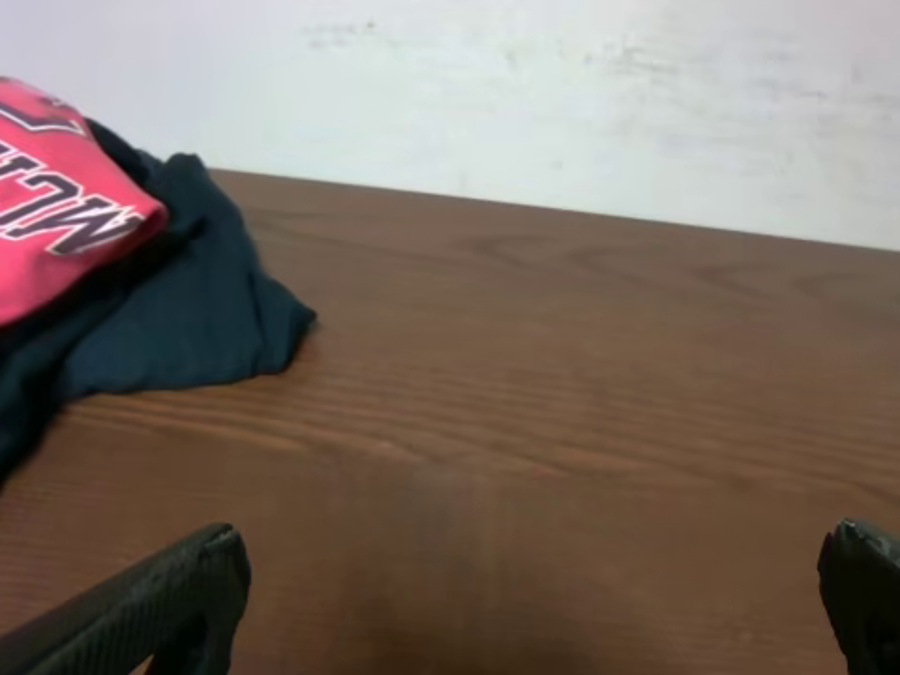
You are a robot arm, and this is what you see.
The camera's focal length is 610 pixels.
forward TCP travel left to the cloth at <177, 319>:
0.235 m
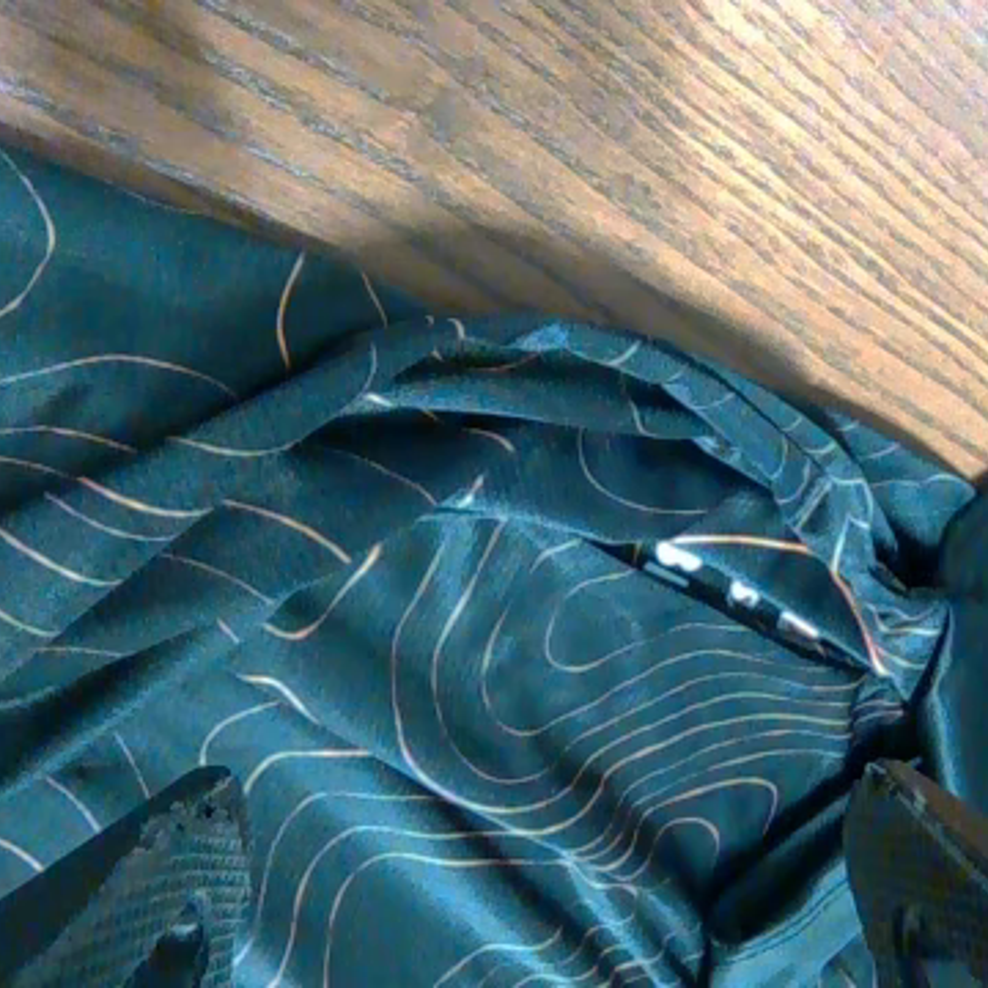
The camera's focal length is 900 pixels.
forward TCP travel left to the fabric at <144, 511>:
0.071 m
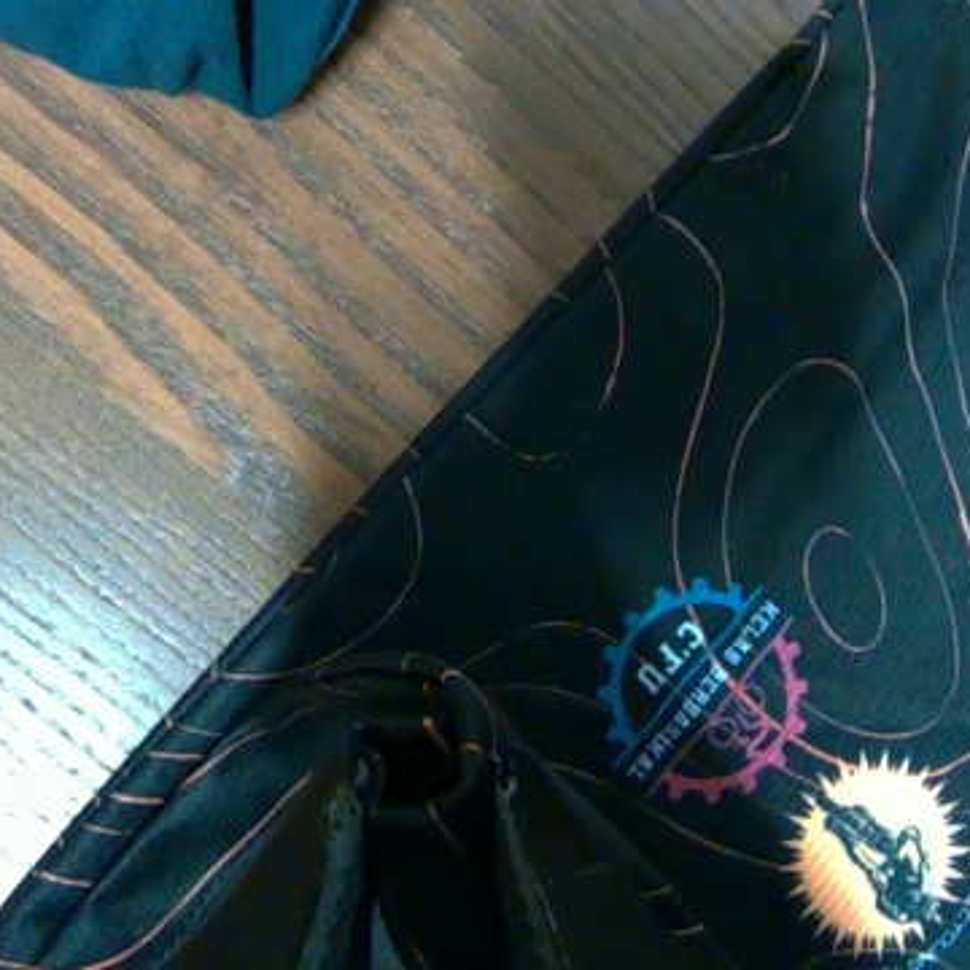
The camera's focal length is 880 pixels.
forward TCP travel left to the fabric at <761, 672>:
0.066 m
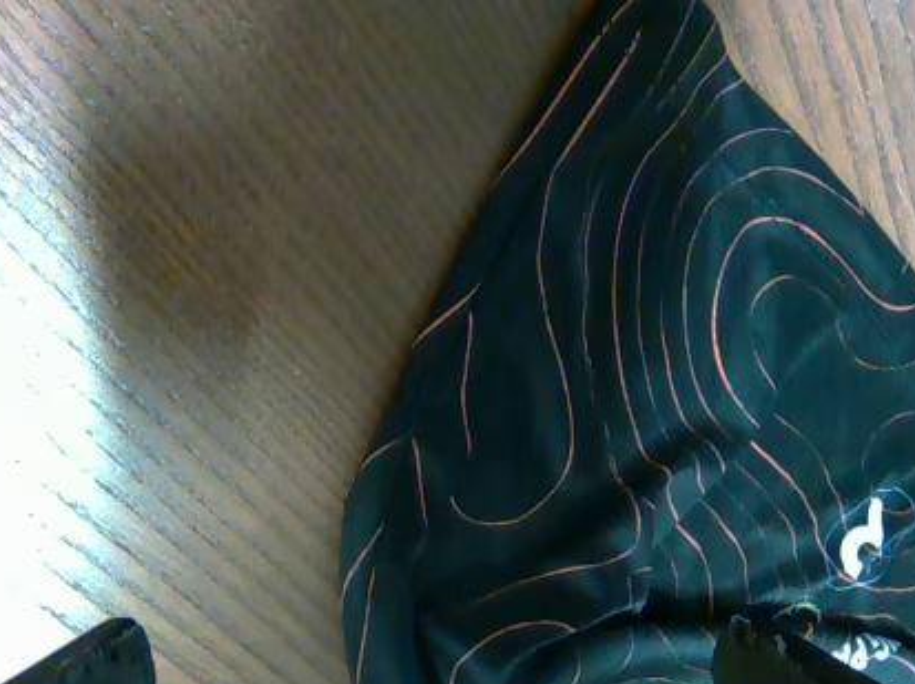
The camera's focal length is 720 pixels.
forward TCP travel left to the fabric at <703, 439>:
0.118 m
